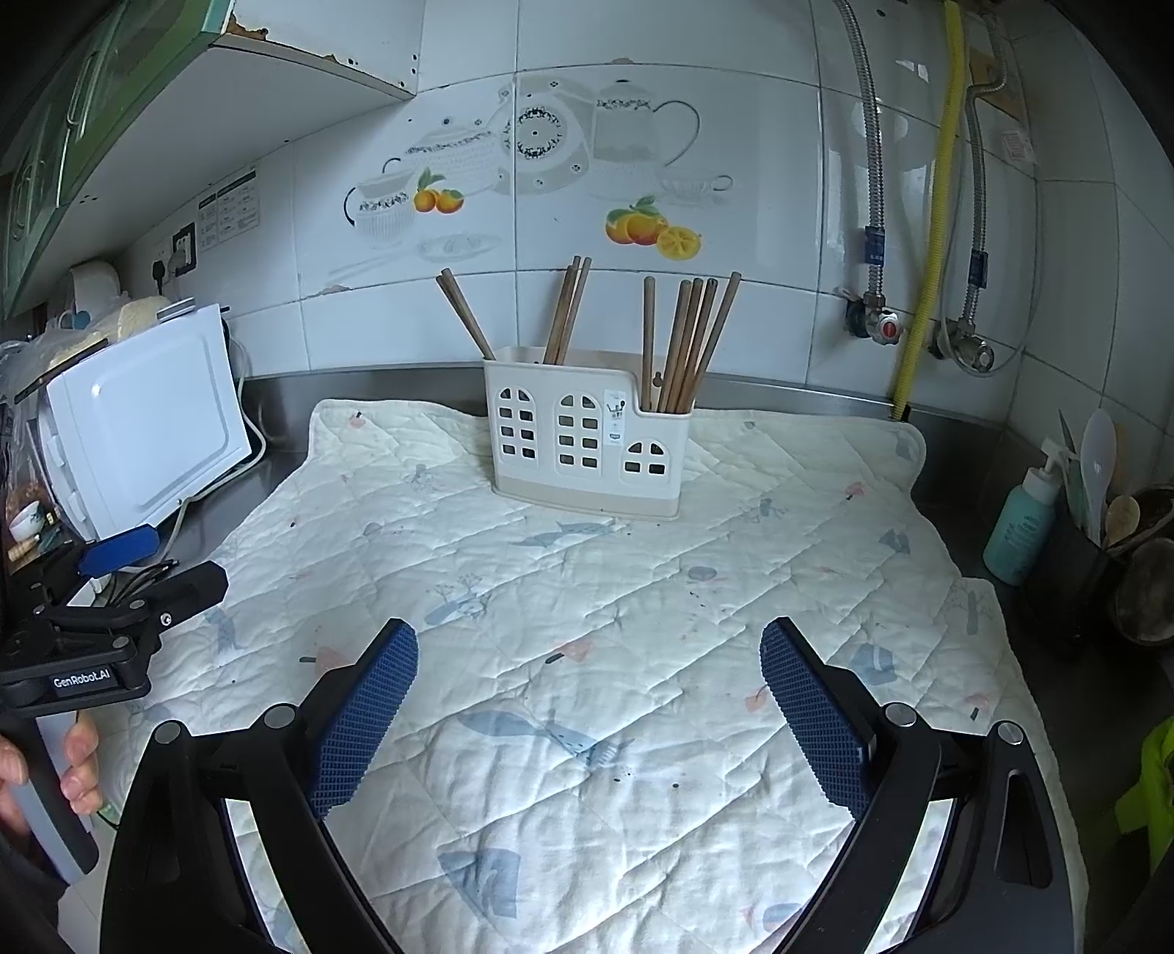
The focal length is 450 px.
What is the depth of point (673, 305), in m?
0.444
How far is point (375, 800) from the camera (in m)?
0.187
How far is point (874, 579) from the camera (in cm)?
33.7
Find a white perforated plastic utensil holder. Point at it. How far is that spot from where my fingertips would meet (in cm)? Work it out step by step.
Where the fingertips would meet: pixel (589, 623), depth ≈ 12.9 cm
White perforated plastic utensil holder: pixel (572, 439), depth ≈ 40.6 cm
Forward = object depth − fingertip depth = 40.6 − 12.9 = 27.7 cm
Right of the fingertips ≈ -1.3 cm
Down from the fingertips ≈ -9.1 cm
Distance = √(forward² + right² + down²) = √(27.7² + (-1.3)² + (-9.1)²) = 29.2 cm
